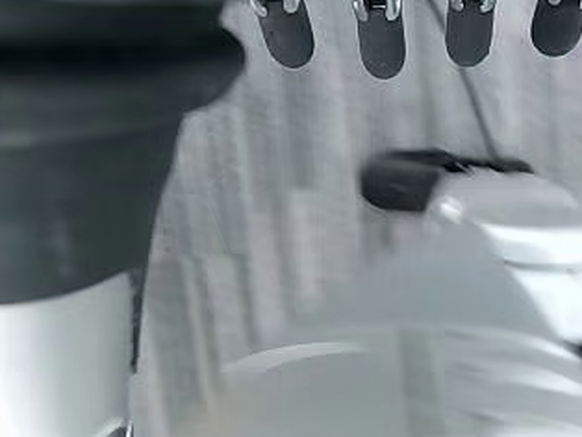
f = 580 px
Question: I'm trying to figure out if the spot at 217,54 or the spot at 579,10 is closer to the camera. Which?
Answer: the spot at 217,54

Question: When you look at this picture and think about how far things are from the camera, which would you say is nearer, the spot at 160,189 or the spot at 243,13?
Answer: the spot at 160,189

Question: Distance of the spot at 284,21 relative to the spot at 579,10, in centimeters?
Answer: ~8.4 cm

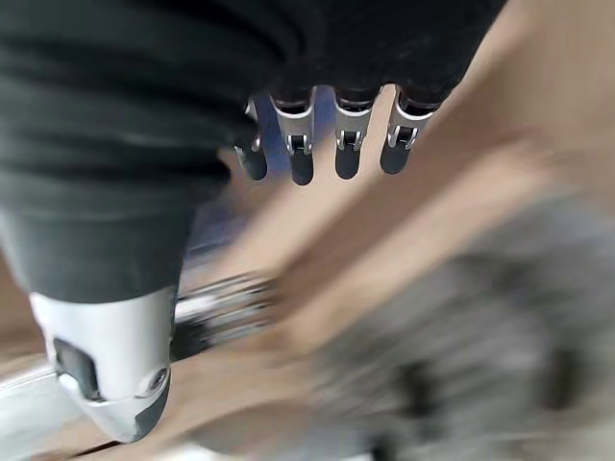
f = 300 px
Question: I'm trying to figure out if the spot at 22,246 or the spot at 303,151 is closer to the camera. Which?
Answer: the spot at 22,246

Question: When you look at this picture and think about how far things are from the camera, which would you say is nearer, the spot at 128,423 or the spot at 397,22?
Answer: the spot at 397,22

Question: Distance of the spot at 62,253 relative to the spot at 397,22, in centimeters?
Answer: ~8.5 cm

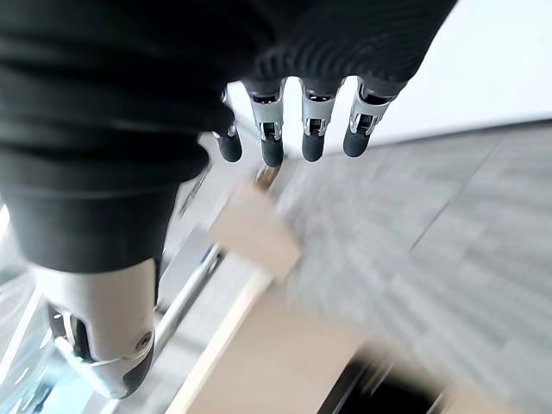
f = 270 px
Question: I'm trying to figure out if the spot at 153,294 or the spot at 449,348 is closer to the camera. Which?
Answer: the spot at 153,294

Question: When you look at this picture and think about how far things are from the camera, which would you say is nearer, the spot at 272,143 or the spot at 410,71?
Answer: the spot at 410,71

Question: Distance of the spot at 153,294 relative to the spot at 449,348, in centimeters?
Answer: ~104.0 cm

